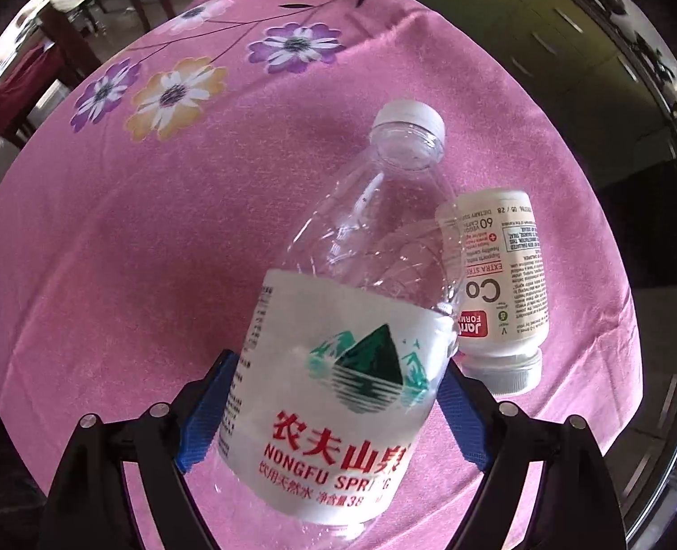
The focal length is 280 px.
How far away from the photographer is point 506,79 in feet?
0.434

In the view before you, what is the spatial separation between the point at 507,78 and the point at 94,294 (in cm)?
29.5

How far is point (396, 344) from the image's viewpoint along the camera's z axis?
6.6 cm

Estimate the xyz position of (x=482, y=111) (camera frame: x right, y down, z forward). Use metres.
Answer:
(0.088, -0.100, 0.130)

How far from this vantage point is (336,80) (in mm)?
127

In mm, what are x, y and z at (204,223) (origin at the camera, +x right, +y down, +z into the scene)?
(-61, -24, 114)

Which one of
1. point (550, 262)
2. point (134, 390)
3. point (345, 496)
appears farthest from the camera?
point (550, 262)

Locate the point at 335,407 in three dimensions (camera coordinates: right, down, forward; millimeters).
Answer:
(-1, 33, 63)

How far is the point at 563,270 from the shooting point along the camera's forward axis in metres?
0.123

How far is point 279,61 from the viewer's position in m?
0.126

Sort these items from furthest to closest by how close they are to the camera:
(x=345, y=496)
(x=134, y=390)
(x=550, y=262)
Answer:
(x=550, y=262) → (x=134, y=390) → (x=345, y=496)

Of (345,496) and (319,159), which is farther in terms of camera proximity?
(319,159)

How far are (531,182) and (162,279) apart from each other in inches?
8.11

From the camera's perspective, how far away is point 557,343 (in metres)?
0.116

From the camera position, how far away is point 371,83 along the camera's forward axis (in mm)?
128

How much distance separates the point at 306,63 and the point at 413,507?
0.255 metres

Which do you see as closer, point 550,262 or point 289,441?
point 289,441

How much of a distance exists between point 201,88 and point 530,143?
0.206 metres

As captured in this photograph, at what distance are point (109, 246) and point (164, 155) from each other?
5.7cm

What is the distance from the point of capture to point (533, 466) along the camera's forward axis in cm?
11.2

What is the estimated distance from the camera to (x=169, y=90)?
0.120 meters

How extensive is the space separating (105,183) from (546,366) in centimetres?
27.1

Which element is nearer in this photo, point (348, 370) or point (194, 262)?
point (348, 370)
